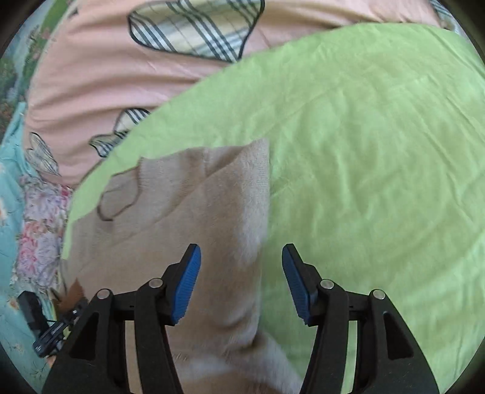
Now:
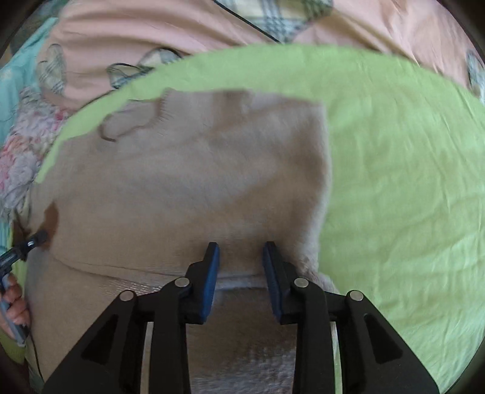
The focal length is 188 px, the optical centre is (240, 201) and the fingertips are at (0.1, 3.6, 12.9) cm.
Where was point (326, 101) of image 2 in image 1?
[294, 118]
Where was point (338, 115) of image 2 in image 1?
[309, 131]
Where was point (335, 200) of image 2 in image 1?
[320, 246]
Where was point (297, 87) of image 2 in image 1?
[260, 110]
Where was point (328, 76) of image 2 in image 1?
[290, 82]
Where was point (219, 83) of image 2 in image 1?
[187, 131]
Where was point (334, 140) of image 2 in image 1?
[311, 165]
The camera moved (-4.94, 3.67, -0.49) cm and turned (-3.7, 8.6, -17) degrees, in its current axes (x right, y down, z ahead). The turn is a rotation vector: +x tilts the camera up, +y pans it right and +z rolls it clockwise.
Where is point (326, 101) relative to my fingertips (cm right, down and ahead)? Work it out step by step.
Match in image 1: (294, 118)
Lens distortion: too large to triangulate
Depth ≈ 18.8 cm
Right of the camera ≈ 10.5 cm
Down from the camera ≈ -12.2 cm
Offset = (right, down, depth) - fingertips = (10.5, -12.2, 18.8) - (0.1, 3.6, 12.9) = (10.4, -15.8, 5.9) cm
Is that point where the fingertips would close? no
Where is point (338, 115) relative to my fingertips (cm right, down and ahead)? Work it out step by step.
Match in image 1: (309, 131)
Lens distortion: too large to triangulate
Depth ≈ 17.5 cm
Right of the camera ≈ 11.0 cm
Down from the camera ≈ -9.7 cm
Offset = (right, down, depth) - fingertips = (11.0, -9.7, 17.5) - (0.1, 3.6, 12.9) = (10.9, -13.3, 4.6) cm
Is that point where the fingertips would close? no
